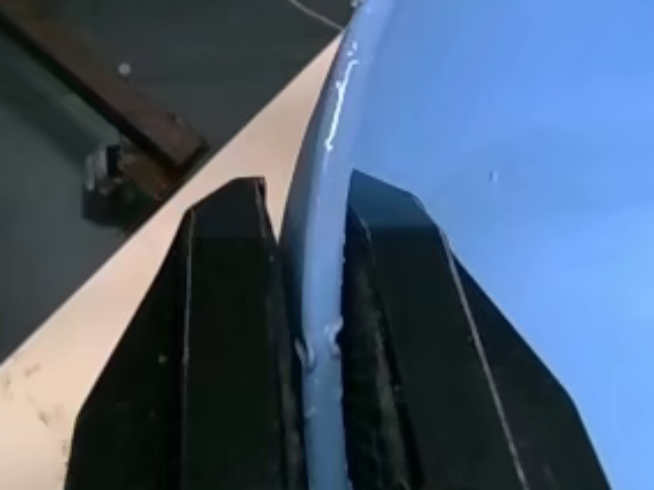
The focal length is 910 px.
The surface at <604, 325> — depth in cm? Digits only. 14.7
Need to know the nearer one: the surface at <648, 304> or the surface at <431, 419>. surface at <431, 419>
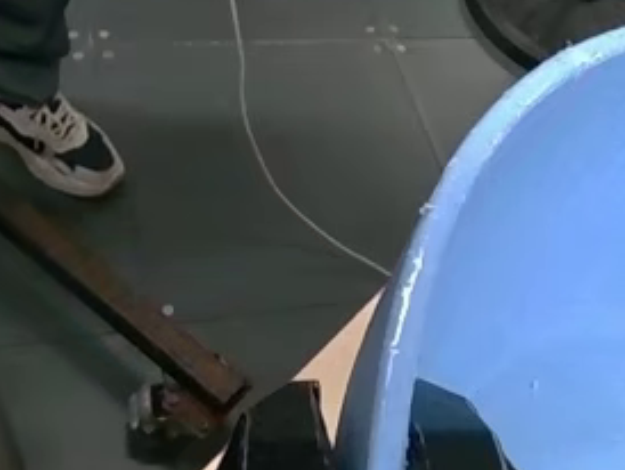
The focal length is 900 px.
The surface at <518, 284> — depth in cm? Digits only. 12.9
Need to know the nearer one: the surface at <142, 423> or the surface at <480, 190>. surface at <480, 190>
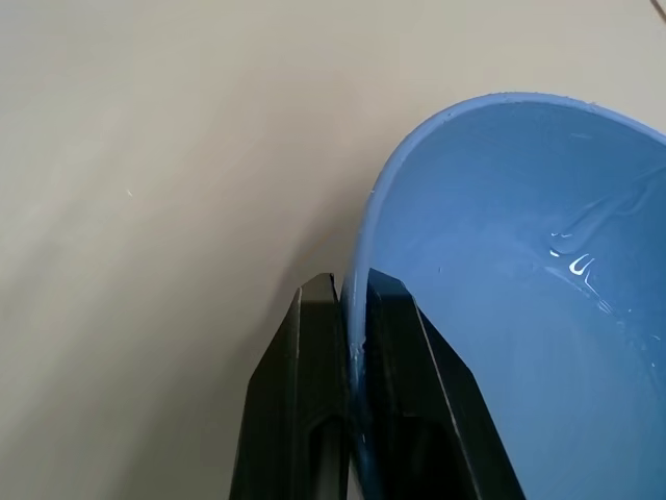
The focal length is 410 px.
The surface at <101, 210> — depth in cm? Digits only. 12.6
Need to know the nearer one: the surface at <357, 306> or the surface at <449, 244>. surface at <357, 306>
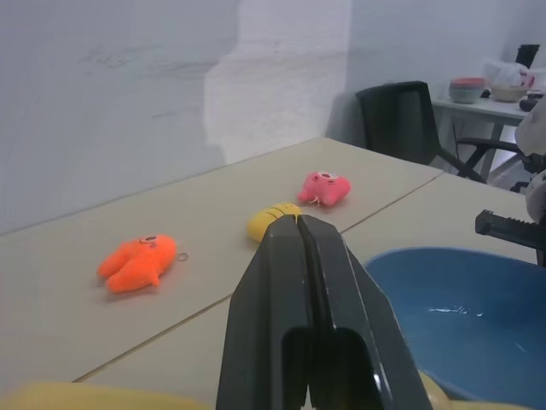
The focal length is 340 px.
The surface at <252, 289> — depth in cm? Digits only. 6.8
Need to know the nearer one: the surface at <203, 123> or the surface at <339, 116>. surface at <203, 123>
